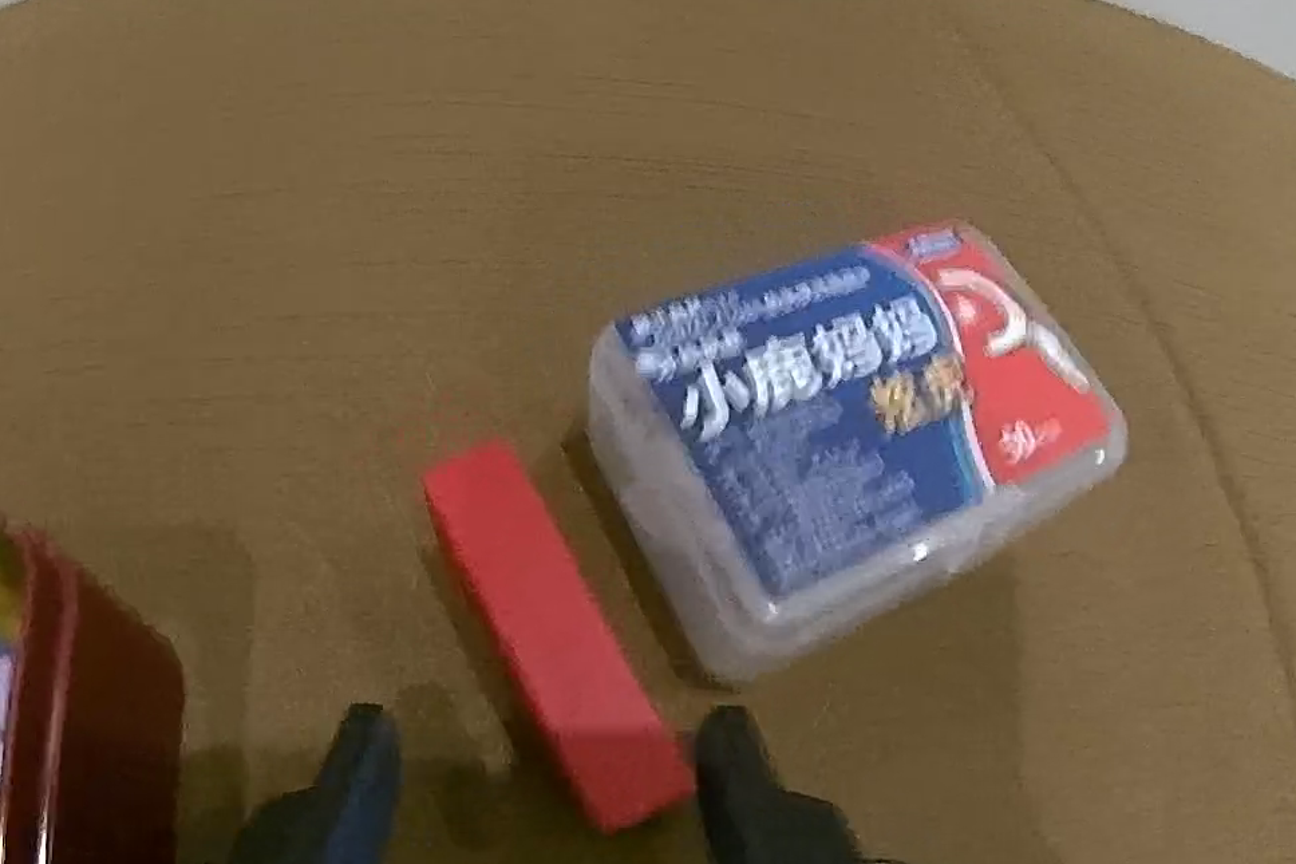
Across, is the red insert at (617, 752) bigger than 3 cm? Nope.
How long is the red insert at (617, 752) at its longest point, in cm? Number only. 6.9
Guess how far the red insert at (617, 752) is from the lens. Answer in cm. Number only. 12.4
